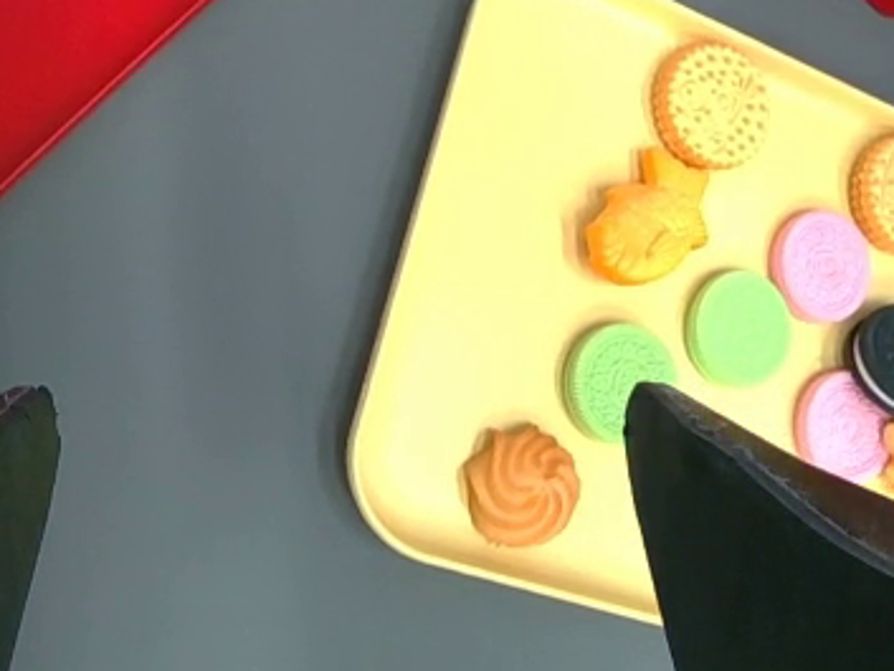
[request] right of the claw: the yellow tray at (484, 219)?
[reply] Yes
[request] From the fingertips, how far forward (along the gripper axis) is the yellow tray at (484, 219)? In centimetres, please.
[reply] 16.2 centimetres
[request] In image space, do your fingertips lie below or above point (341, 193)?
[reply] Below
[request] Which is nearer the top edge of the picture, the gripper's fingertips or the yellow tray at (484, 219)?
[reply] The yellow tray at (484, 219)
